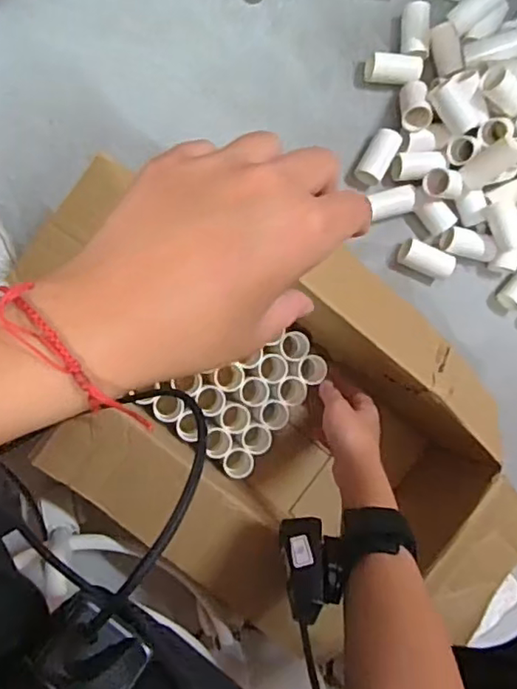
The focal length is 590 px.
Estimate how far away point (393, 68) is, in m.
0.636
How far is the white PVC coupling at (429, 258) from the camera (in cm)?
65.7
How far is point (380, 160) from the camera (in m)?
0.633
